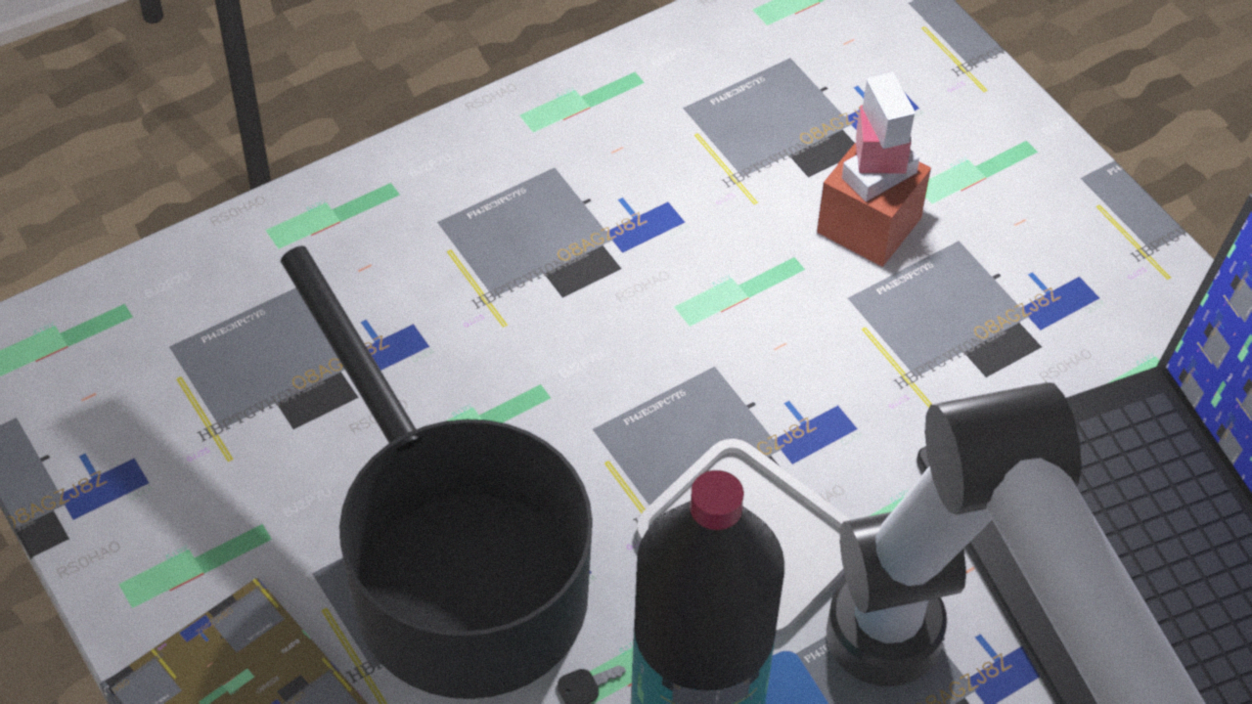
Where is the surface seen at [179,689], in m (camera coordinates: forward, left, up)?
(1.478, 0.303, -0.229)

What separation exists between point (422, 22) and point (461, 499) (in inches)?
60.07

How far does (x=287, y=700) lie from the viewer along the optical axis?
1475 millimetres

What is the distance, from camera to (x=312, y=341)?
65.57 inches

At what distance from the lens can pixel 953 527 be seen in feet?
4.16

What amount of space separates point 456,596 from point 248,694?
0.521ft

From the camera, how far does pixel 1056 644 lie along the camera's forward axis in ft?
4.95

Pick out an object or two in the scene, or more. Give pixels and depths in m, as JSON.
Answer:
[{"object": "key", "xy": [585, 684], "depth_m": 1.494}, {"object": "bottle", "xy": [706, 600], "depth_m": 1.253}]

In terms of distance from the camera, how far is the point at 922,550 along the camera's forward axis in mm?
1326

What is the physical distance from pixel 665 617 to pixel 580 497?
233 millimetres

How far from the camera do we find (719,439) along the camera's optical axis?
1.62 meters

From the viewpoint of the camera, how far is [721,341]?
1672 mm

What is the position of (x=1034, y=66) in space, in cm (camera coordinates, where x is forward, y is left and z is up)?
(296.0, -55.5, 38.7)

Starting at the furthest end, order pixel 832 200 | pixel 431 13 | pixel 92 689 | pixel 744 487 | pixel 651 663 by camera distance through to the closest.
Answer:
pixel 431 13, pixel 92 689, pixel 832 200, pixel 744 487, pixel 651 663

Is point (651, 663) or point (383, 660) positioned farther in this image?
point (383, 660)

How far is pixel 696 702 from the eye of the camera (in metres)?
1.34

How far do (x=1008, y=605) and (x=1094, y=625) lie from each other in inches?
16.04

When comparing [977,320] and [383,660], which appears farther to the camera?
[977,320]
